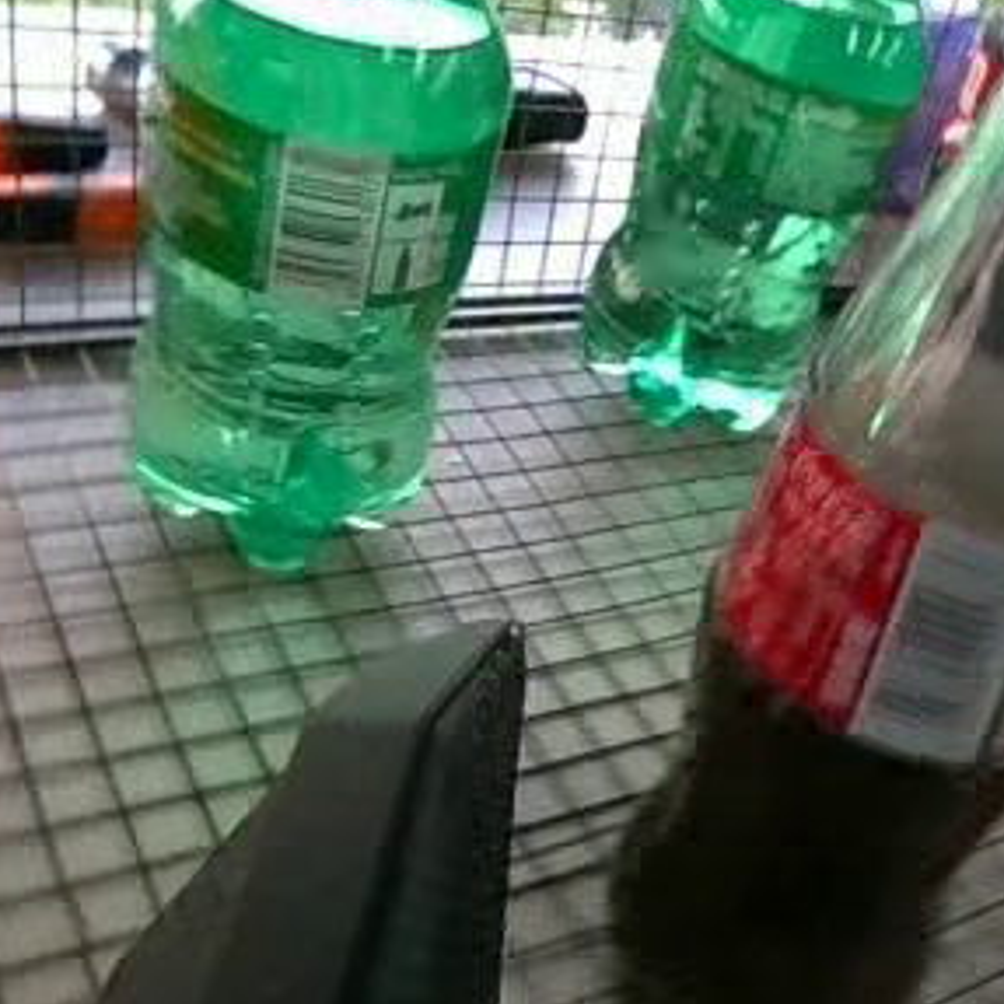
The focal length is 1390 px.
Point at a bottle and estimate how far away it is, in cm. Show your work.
Position in the image: (792, 61)
Endpoints: (670, 46), (892, 140)
Size in the image = √((892 - 670)² + (140 - 46)²) = 241 px
True size ≈ 5.7 cm
Distance from the camera = focal length · true size / size in the image = 1390 · 5.7 / 241 = 32.9 cm
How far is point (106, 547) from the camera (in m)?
0.285
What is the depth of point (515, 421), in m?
0.363
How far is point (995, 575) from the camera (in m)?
0.166
